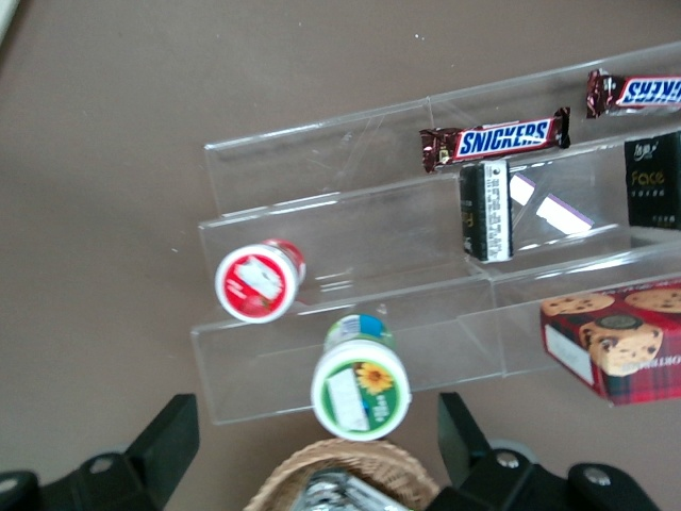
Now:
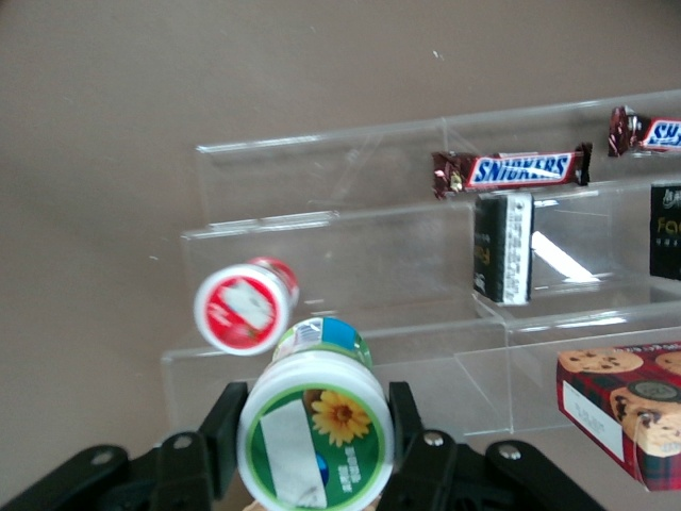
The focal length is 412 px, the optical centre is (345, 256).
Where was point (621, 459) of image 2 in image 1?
[591, 383]
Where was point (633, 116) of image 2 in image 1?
[608, 77]
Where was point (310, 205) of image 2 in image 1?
[311, 190]
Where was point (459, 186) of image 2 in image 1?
[447, 159]
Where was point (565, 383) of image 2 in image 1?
[547, 327]
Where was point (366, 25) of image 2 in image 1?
[349, 15]
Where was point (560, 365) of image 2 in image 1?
[542, 312]
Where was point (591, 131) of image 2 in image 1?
[570, 95]
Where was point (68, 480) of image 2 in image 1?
on the gripper
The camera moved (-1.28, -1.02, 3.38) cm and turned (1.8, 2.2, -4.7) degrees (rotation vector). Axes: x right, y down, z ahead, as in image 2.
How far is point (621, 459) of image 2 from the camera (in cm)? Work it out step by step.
Same point in image 1: (591, 383)
Lens distortion: small
Without the rotation = (591, 383) rotated by (-1.8, -2.2, 4.7) degrees = (561, 413)
Disparity in x = 561 − 621 = -60 px
Pixels from centre = 561 − 345 = 216 px
Depth = (focal length × move right − pixels from centre × move ahead) ÷ disparity = (412 × (-1.28) − 216 × 3.38) ÷ (-60) = (-527.36 − 730.08) ÷ (-60) = -1257.44 ÷ (-60) = 21.0 cm
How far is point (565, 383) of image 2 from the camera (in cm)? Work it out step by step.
Same point in image 1: (547, 327)
Lens distortion: small
Without the rotation = (547, 327) rotated by (-1.8, -2.2, 4.7) degrees = (522, 355)
Disparity in x = 522 − 565 = -43 px
Pixels from centre = 522 − 345 = 177 px
Depth = (focal length × move right − pixels from centre × move ahead) ÷ disparity = (412 × (-1.28) − 177 × 3.38) ÷ (-43) = (-527.36 − 598.26) ÷ (-43) = -1125.62 ÷ (-43) = 26.2 cm
